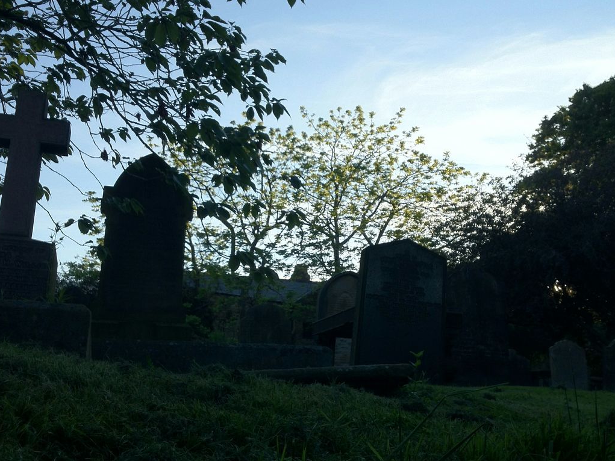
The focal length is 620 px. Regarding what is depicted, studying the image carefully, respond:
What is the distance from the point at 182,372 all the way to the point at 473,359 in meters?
8.58

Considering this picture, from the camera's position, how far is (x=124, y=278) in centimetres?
767

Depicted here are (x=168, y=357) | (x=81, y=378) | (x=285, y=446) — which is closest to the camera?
(x=285, y=446)

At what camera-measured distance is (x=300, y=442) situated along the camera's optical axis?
3266 millimetres

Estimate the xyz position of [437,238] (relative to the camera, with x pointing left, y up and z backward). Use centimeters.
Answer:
(-449, -28, -2169)

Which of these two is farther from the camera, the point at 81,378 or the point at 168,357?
the point at 168,357

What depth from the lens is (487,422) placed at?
4229mm

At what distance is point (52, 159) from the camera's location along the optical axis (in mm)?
7355

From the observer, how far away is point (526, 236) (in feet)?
63.7

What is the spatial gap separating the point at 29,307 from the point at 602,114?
2653 cm

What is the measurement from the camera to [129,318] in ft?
24.8

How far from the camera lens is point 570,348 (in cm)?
1236

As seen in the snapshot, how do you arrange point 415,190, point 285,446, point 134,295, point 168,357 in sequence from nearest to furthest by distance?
point 285,446
point 168,357
point 134,295
point 415,190

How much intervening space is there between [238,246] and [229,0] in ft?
6.38

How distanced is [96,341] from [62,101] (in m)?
2.39

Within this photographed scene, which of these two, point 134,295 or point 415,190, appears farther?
point 415,190

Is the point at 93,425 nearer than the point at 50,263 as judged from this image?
Yes

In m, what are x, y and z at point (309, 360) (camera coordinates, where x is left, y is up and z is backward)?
(-0.02, -1.48, -7.11)

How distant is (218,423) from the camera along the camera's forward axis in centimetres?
339

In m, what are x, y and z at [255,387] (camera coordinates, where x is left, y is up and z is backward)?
(0.38, -1.15, -4.52)

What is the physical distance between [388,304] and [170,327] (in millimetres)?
4214

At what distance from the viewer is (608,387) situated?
12513mm

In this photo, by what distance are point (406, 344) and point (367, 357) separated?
76 centimetres
